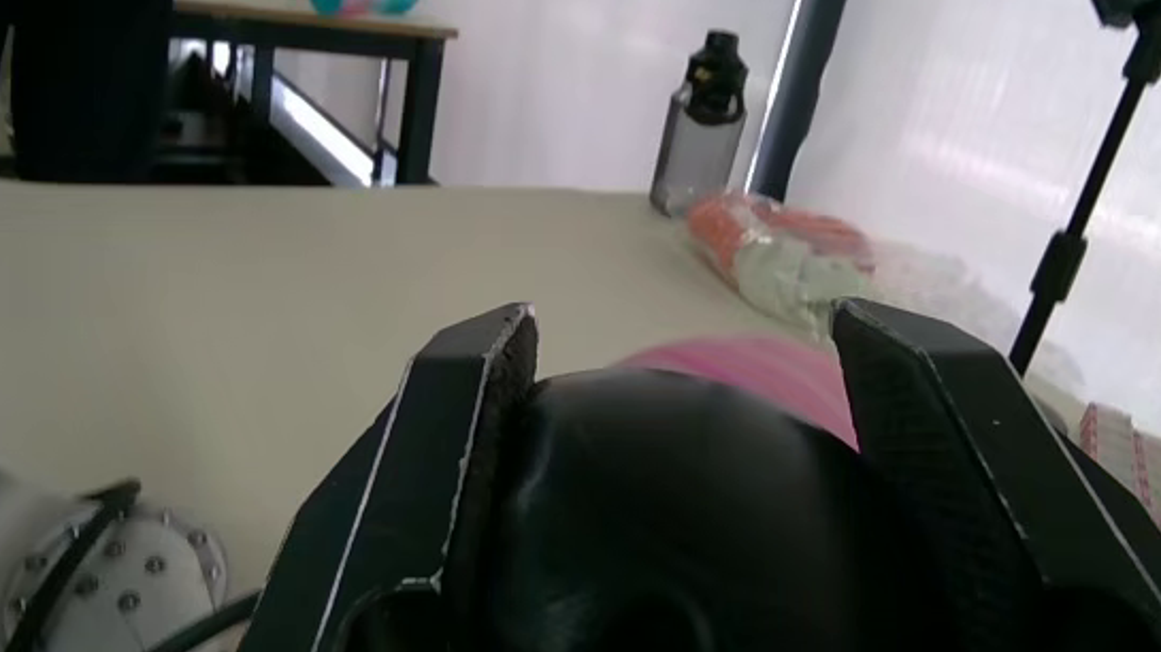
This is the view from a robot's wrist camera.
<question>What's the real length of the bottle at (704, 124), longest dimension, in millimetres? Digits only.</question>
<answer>208</answer>
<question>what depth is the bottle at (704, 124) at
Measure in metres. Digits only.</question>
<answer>0.92</answer>
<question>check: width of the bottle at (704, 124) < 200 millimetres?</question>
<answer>yes</answer>
